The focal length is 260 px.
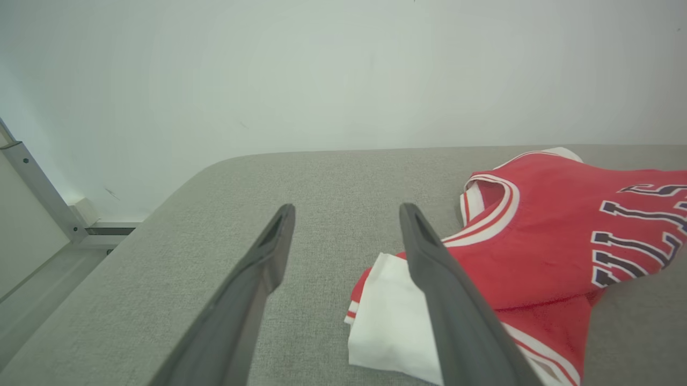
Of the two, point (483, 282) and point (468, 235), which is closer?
point (483, 282)

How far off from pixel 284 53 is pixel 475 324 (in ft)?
2.077

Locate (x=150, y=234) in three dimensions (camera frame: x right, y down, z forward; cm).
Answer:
(-24.4, 3.7, 32.1)

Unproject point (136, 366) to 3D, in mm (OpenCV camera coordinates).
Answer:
(-158, 124, 189)

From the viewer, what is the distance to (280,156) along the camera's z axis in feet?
1.602

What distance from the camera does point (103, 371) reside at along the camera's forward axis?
188 mm

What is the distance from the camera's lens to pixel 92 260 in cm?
76.9

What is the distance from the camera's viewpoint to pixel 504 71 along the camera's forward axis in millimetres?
556

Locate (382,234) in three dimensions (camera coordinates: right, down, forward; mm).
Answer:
(41, 31, 275)

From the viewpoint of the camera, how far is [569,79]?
556 mm

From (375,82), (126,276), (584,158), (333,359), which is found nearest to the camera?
(333,359)

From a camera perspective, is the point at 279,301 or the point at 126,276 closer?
the point at 279,301

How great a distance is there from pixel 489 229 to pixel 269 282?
0.656 feet

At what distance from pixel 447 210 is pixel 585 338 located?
16.3 centimetres

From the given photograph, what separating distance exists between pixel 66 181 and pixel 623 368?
1.192 metres

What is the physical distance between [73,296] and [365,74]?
0.598 metres

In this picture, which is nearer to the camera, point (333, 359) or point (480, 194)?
point (333, 359)

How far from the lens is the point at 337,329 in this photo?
20.2 centimetres

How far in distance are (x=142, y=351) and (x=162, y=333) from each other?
18 mm

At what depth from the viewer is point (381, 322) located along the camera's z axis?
17.8 centimetres

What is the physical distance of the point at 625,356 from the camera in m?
0.168

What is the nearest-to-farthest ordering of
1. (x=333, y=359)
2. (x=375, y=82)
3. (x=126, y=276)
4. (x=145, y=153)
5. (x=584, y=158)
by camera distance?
1. (x=333, y=359)
2. (x=126, y=276)
3. (x=584, y=158)
4. (x=375, y=82)
5. (x=145, y=153)

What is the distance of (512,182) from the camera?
0.853ft
